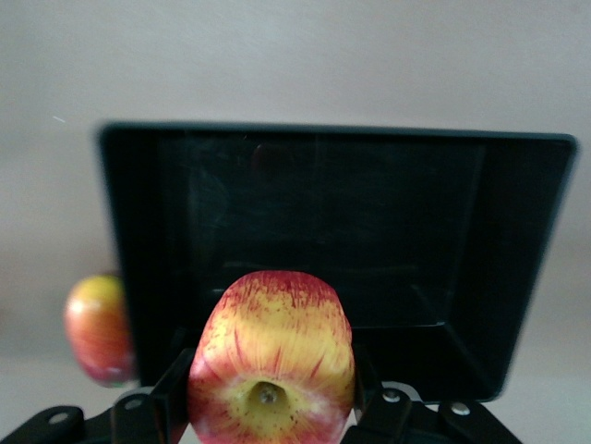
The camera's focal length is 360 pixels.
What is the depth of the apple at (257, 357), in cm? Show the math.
Physical span ≈ 5.9 cm
Endpoints: (194, 357), (354, 357)
Apparent span = 354 − 194 = 160 px
Depth = focal length × physical span ÷ apparent span = 360 × 5.9 ÷ 160 = 13.3 cm
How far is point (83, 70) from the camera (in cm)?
29.1
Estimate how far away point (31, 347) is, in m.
0.385
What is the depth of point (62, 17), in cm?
27.6
